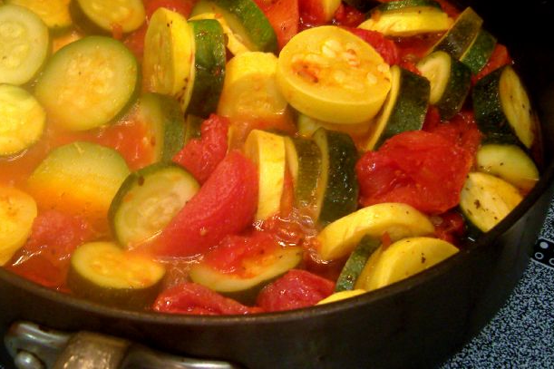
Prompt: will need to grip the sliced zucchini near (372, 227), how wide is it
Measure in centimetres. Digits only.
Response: 4.5

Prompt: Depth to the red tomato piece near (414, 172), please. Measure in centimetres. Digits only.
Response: 51.8

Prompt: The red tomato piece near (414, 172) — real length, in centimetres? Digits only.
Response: 4.8

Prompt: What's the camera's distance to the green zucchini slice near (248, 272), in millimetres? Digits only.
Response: 494

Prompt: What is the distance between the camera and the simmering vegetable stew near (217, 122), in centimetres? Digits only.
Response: 53.8

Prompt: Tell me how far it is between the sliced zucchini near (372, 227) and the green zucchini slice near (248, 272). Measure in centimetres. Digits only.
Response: 5.3

